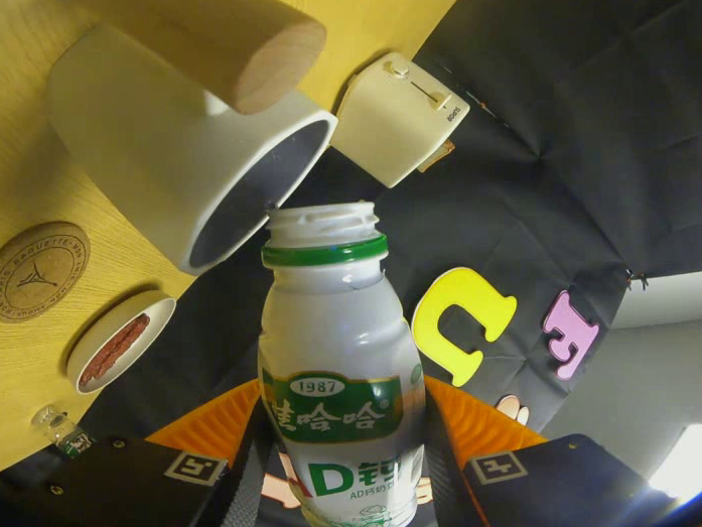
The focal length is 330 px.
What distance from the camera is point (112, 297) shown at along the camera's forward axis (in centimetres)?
27.3

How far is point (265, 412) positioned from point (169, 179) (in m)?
0.100

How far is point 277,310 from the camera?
95 mm

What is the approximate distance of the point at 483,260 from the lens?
81.4cm

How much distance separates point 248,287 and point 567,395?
43.91 inches

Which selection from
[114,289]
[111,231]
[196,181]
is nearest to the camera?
[196,181]

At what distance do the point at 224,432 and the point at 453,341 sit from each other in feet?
2.534

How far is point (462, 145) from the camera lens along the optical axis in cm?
81.8

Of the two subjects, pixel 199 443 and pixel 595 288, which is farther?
pixel 595 288

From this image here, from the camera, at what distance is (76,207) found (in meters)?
0.147

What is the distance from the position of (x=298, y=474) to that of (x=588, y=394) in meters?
1.862

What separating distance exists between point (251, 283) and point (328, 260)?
0.644 metres

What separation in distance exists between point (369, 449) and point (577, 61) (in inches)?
36.49

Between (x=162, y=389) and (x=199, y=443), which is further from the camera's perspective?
(x=162, y=389)

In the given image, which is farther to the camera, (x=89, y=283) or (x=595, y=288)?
(x=595, y=288)

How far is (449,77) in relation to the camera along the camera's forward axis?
795 millimetres

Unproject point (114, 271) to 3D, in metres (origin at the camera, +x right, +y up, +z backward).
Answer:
(-0.217, -0.011, -0.247)

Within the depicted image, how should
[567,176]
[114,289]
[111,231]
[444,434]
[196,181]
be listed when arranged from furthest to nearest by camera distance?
[567,176], [114,289], [111,231], [444,434], [196,181]

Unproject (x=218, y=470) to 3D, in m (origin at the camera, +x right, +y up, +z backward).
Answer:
(-0.034, -0.063, -0.065)

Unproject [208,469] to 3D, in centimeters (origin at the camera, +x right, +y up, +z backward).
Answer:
(-3.7, -6.3, -6.5)

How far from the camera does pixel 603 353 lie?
135.1 cm

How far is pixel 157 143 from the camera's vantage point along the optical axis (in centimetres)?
6.4

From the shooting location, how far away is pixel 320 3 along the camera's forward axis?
182mm
